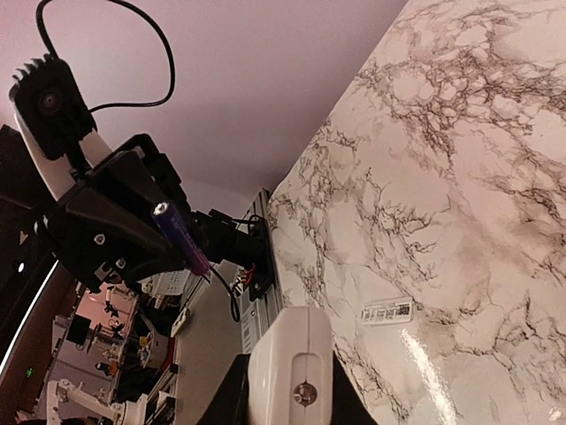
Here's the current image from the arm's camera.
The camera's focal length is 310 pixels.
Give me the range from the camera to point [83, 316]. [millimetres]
2969
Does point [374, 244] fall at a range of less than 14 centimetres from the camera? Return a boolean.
false
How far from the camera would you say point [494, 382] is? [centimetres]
14.6
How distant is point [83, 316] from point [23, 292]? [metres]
1.940
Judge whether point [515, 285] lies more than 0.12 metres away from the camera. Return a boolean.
true
